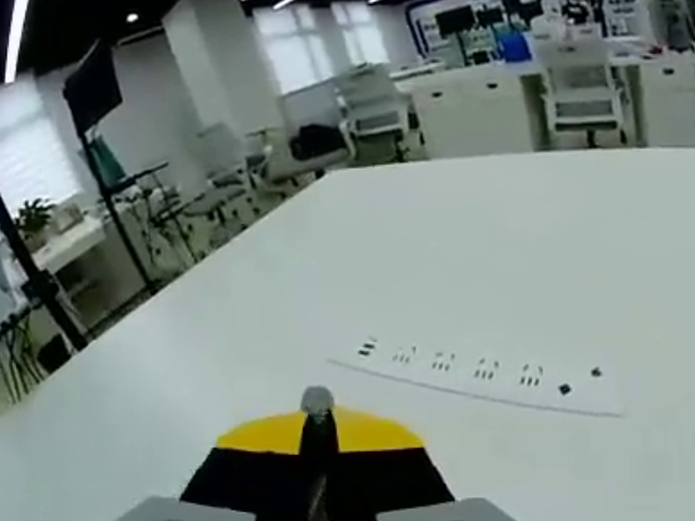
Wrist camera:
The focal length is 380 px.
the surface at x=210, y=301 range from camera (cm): 58.7
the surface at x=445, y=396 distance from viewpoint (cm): 30.5
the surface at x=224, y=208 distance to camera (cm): 313.1
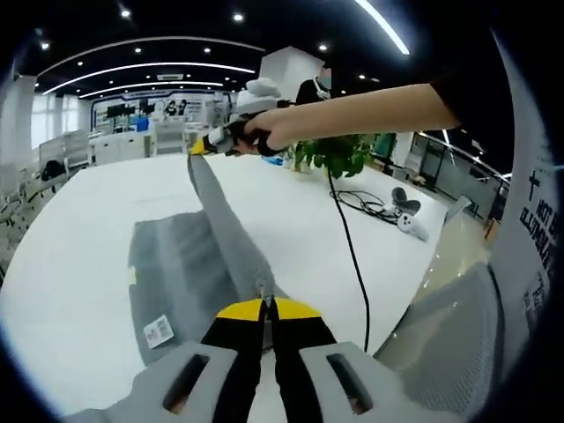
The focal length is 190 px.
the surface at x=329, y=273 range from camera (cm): 33.4
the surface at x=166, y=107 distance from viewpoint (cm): 446.5
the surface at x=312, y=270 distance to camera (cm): 33.4
